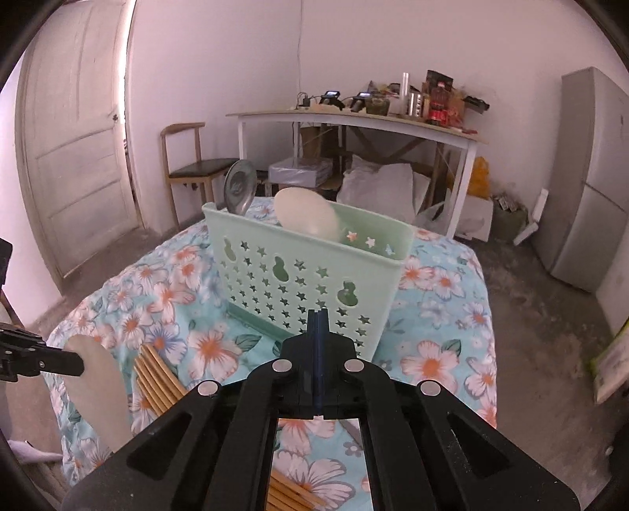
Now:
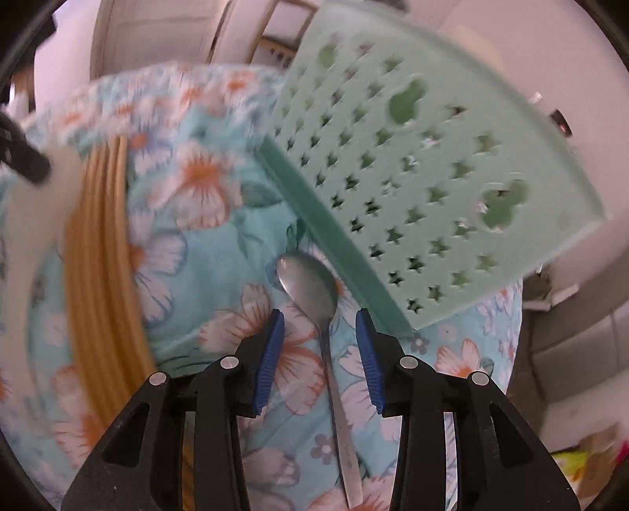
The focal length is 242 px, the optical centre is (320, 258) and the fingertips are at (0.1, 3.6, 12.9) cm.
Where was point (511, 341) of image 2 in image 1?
[474, 311]
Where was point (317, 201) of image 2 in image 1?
[278, 327]
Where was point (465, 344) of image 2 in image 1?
[420, 346]
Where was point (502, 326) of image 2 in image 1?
[456, 309]
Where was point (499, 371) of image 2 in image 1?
[471, 341]
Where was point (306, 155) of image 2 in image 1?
[257, 307]
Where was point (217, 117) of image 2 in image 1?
[192, 302]
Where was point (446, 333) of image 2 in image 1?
[402, 348]
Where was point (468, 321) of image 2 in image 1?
[417, 330]
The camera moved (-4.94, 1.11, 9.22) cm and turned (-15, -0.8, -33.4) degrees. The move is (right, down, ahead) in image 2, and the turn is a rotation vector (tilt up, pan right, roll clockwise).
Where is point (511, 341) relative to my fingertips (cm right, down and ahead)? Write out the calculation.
Match in image 1: (474, 311)
Lens distortion: too large to triangulate
Depth ~ 17.3 cm
Right of the camera ~ 18.9 cm
Down from the camera ~ 8.2 cm
From the fingertips = (right, down, depth) - fingertips = (18.9, 8.2, 17.3) - (0.1, 3.6, 12.9) = (18.8, 4.6, 4.4) cm
Would closing now pinch that exact spot? no
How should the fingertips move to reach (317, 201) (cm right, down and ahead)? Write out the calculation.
Match in image 1: (278, 327)
Lens distortion: too large to triangulate
Depth ~ 13.8 cm
Right of the camera ~ -0.2 cm
Down from the camera ~ -3.4 cm
From the fingertips = (right, down, depth) - fingertips = (-0.2, -3.4, 13.8) - (0.1, 3.6, 12.9) = (-0.3, -7.0, 0.9) cm
Would closing now pinch that exact spot? no
